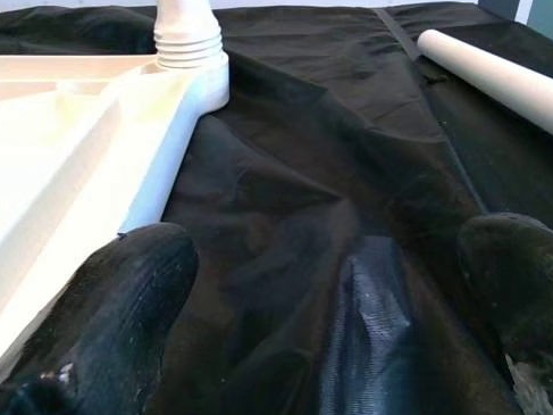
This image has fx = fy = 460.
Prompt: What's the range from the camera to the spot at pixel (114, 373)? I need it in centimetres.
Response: The camera is 7 centimetres from the spot at pixel (114, 373).

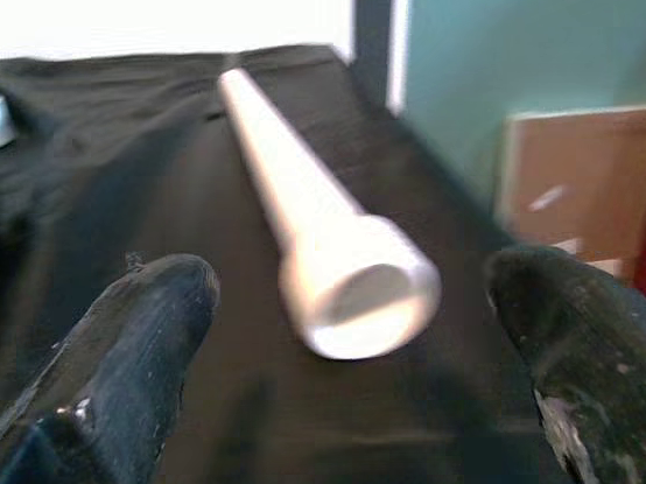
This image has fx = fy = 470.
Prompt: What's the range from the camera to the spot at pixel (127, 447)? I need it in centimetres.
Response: The camera is 7 centimetres from the spot at pixel (127, 447).

